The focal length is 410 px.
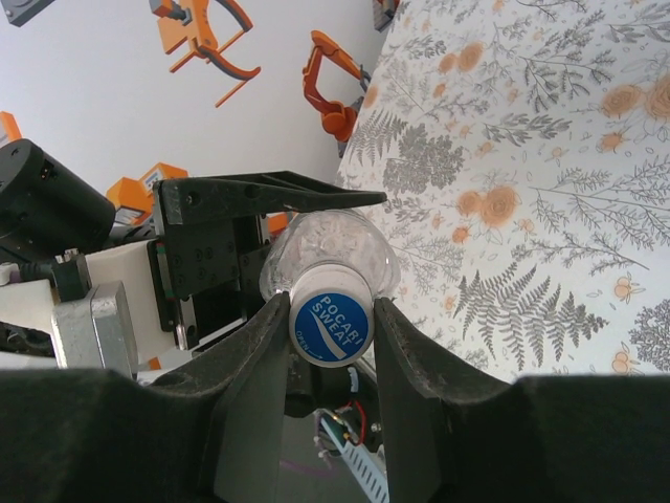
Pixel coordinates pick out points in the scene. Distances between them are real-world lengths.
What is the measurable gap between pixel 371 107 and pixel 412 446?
27.44 inches

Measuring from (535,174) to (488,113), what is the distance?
0.368 ft

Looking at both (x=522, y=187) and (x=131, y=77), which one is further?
(x=131, y=77)

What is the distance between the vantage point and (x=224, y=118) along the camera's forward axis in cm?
70.4

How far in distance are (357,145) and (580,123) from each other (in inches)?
15.42

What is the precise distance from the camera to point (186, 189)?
0.20 meters

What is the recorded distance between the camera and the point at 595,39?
0.40m

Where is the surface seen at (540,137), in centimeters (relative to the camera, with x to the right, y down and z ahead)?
(21.1, -11.6, 42.3)

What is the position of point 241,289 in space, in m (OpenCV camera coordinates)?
(-0.059, 0.025, 0.256)

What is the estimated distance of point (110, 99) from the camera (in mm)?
618

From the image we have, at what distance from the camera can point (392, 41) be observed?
70.2cm

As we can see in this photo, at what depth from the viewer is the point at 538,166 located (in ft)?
1.37

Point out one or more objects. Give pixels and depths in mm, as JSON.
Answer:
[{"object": "blue bottle cap", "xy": [332, 327], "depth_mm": 140}]

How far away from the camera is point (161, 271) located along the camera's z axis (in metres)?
0.21

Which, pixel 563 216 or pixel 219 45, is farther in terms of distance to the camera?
pixel 219 45

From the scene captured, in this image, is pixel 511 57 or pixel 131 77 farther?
pixel 131 77

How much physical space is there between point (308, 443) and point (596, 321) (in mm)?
475

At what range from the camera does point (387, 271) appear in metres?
0.18
